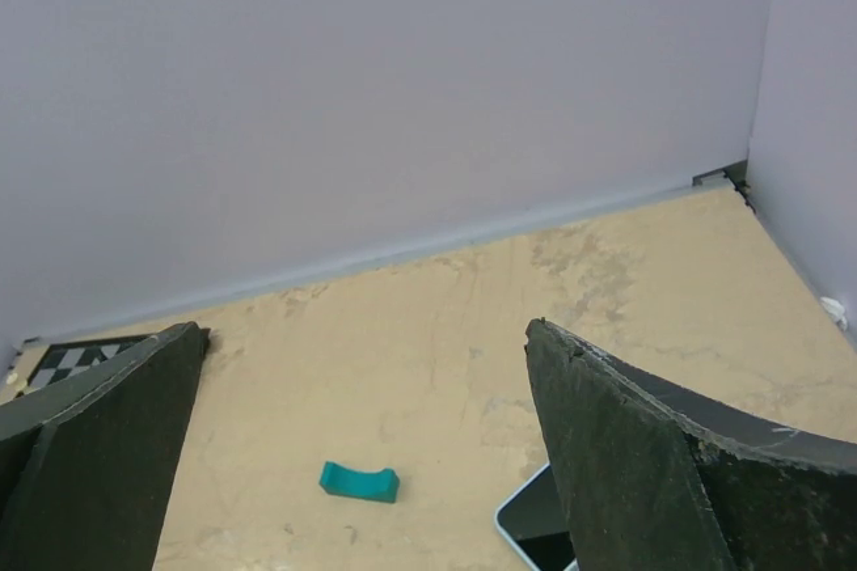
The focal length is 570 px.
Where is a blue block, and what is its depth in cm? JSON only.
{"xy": [371, 486], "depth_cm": 55.6}
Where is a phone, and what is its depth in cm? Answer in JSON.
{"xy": [528, 517], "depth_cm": 49.0}
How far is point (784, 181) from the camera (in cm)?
62.3
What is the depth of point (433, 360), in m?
0.657
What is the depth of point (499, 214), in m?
0.778
